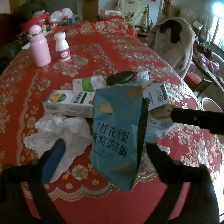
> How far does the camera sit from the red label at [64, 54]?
~310 millimetres
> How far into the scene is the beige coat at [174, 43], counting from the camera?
~589 millimetres
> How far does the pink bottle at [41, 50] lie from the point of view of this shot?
~260 millimetres
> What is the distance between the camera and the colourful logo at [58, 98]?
~186 millimetres
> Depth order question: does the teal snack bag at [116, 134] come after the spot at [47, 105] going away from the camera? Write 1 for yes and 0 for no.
0
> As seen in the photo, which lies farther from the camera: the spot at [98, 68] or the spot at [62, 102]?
the spot at [98, 68]
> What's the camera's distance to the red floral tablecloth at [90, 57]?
~353 millimetres
